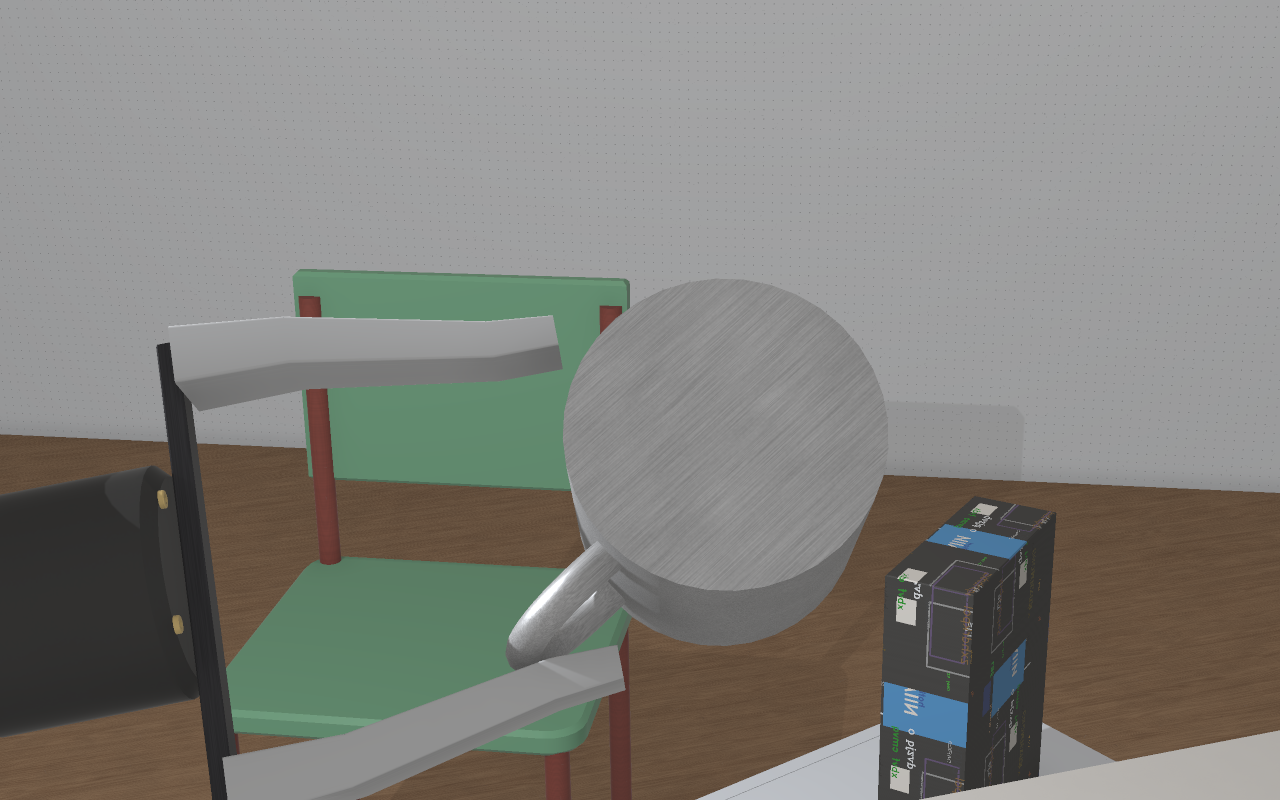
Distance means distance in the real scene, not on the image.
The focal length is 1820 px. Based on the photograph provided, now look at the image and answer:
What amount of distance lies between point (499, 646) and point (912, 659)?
0.950 meters

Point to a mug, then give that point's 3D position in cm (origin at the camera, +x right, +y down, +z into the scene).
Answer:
[712,469], at (1.8, 1.8, 46.1)

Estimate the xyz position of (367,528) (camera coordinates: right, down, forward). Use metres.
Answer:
(-0.543, 0.256, 3.624)

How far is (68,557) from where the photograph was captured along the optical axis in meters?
0.465

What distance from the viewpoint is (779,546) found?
1.493ft

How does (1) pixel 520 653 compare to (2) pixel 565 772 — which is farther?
(2) pixel 565 772

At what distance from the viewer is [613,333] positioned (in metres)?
0.473

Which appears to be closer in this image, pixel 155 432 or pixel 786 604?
pixel 786 604

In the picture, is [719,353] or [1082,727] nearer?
[719,353]

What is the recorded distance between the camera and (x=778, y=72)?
360.3cm

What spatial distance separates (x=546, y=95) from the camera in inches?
145.43

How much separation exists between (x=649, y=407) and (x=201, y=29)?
3.507 metres

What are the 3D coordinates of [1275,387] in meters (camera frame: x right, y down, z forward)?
(1.277, -0.025, 3.653)

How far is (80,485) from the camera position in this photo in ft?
1.589

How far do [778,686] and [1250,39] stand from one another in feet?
5.075

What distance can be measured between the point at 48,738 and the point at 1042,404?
2.037 metres

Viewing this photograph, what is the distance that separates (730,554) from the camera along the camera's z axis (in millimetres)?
455

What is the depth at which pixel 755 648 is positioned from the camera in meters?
3.115
